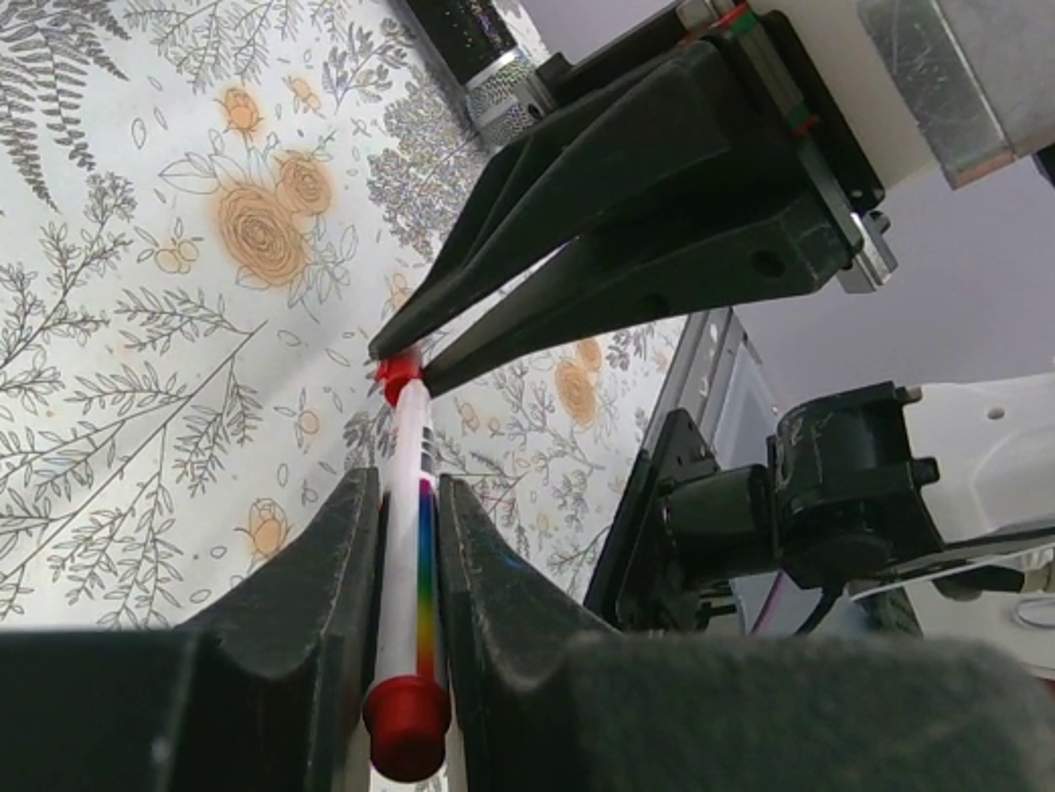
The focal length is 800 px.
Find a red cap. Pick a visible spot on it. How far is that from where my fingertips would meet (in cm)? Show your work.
Where the fingertips would meet: at (410, 492), depth ~ 14.9 cm
Red cap: at (408, 707), depth ~ 8.8 cm
Ahead = object depth - fingertip depth = 8.8 - 14.9 = -6.1 cm
Right of the fingertips ~ 0.0 cm
Down from the fingertips ~ 1.7 cm
Straight-line distance = sqrt(ahead**2 + right**2 + down**2) = sqrt((-6.1)**2 + 0.0**2 + 1.7**2) = 6.3 cm
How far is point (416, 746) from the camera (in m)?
0.086
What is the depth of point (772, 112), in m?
0.167
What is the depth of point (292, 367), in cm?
30.3
